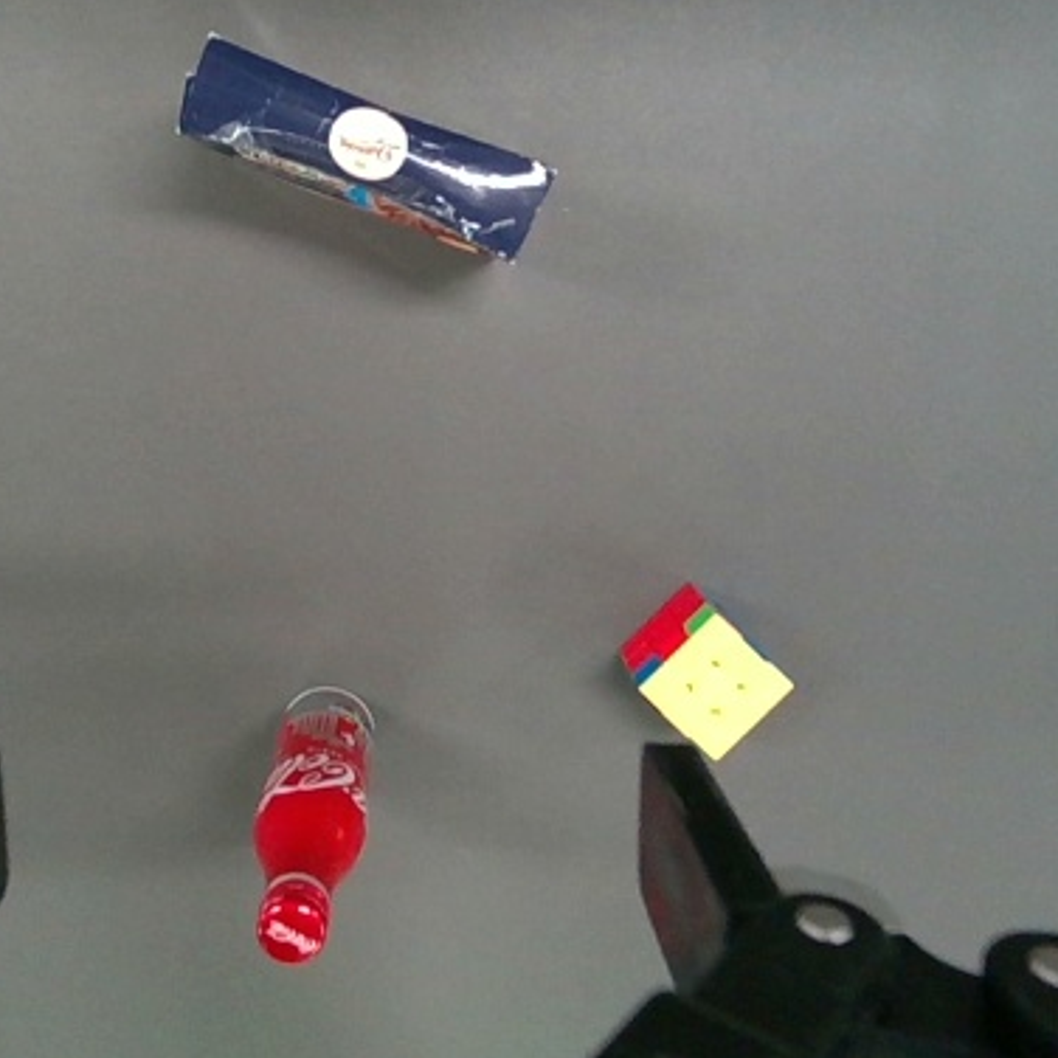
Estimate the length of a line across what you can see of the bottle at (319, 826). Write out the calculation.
True size ≈ 5.2 cm
Opposite edges: (257, 811), (363, 838)
Apparent size = sqrt((363 - 257)^2 + (838 - 811)^2) = 109 px
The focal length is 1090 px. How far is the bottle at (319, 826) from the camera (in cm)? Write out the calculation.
Depth = focal length * true size / apparent size = 1090 * 5.2 / 109 = 52.0 cm
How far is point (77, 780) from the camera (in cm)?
61.5
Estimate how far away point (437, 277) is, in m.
0.581
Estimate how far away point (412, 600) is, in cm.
60.2
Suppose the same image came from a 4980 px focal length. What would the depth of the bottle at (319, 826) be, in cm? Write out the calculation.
Depth = focal length * true size / apparent size = 4980 * 5.2 / 109 = 237.6 cm
